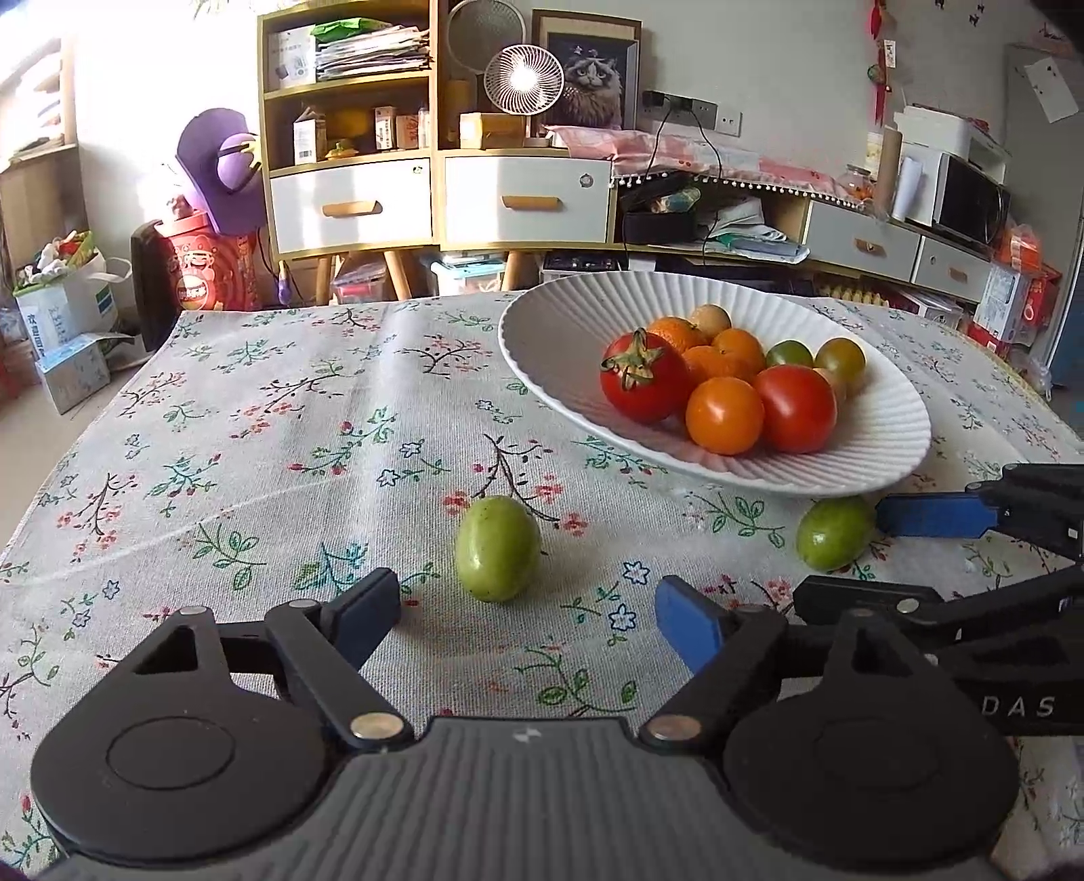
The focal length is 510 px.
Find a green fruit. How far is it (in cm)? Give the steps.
Position in the image: (498, 543)
Edge pixels: (497, 496), (497, 602)
Apparent span = 602 − 496 = 106 px
Physical span ≈ 3.3 cm
Depth = focal length × physical span / apparent span = 510 × 3.3 / 106 = 15.9 cm
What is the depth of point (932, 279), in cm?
113.0
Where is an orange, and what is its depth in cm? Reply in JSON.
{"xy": [690, 337], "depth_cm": 23.1}
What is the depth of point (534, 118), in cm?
103.8
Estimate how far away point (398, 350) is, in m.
0.28
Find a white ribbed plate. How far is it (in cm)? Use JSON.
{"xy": [559, 329], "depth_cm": 24.2}
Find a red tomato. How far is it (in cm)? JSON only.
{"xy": [799, 399], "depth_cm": 17.2}
